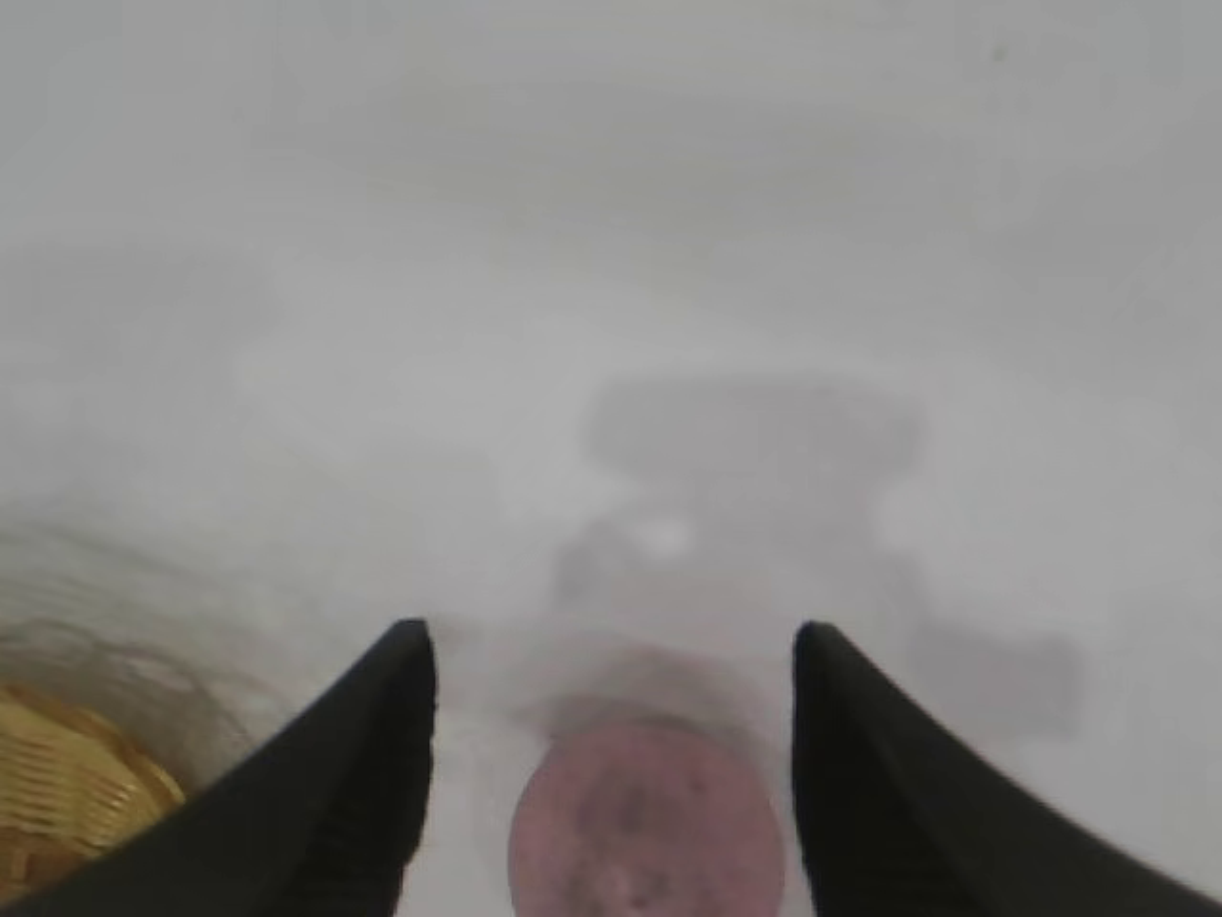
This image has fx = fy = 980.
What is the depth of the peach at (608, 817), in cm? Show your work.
Real size ≈ 6.1 cm
Edges: (514, 817), (778, 817)
Size in the image = 778 - 514 = 264 px
Depth = focal length * real size / size in the image = 980 * 6.1 / 264 = 22.6 cm
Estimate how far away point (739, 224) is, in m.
0.253
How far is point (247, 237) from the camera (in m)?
0.274
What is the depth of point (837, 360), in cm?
24.6
